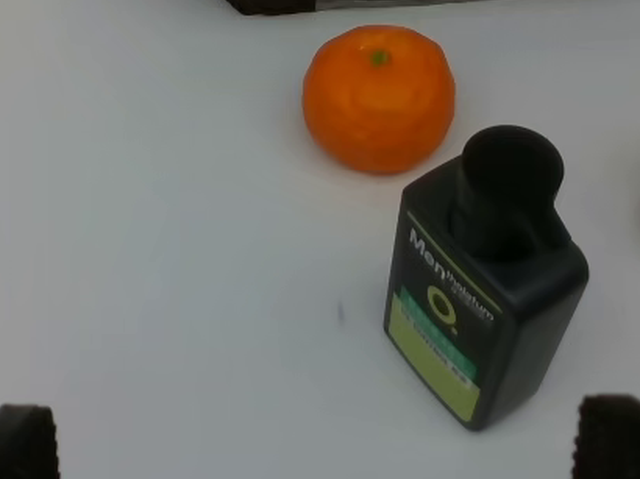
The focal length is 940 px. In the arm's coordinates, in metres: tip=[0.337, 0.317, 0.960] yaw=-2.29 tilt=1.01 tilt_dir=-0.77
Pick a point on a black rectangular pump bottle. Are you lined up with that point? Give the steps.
Black rectangular pump bottle: pixel (489, 272)
Going straight down, the gripper lands: below the picture
Offset right in the picture ≈ 0.075 m
Offset up in the picture ≈ 0.113 m
Picture right, in the arm's axes = (cos(yaw), sin(yaw)) = (cos(-2.29), sin(-2.29)) = (-0.659, -0.752)
Picture up, in the arm's axes = (-sin(yaw), cos(yaw)) = (0.752, -0.659)
Move = offset right · picture right + offset up · picture up = 0.075 · (-0.659, -0.752) + 0.113 · (0.752, -0.659) = (0.036, -0.131) m
Goal = tip + move = (0.337, 0.317) + (0.036, -0.131) = (0.373, 0.186) m
Length of the move = √(0.036² + (-0.131)²) = 0.136 m
Lined up (within 0.02 m)? 0.136 ≥ 0.02, so no
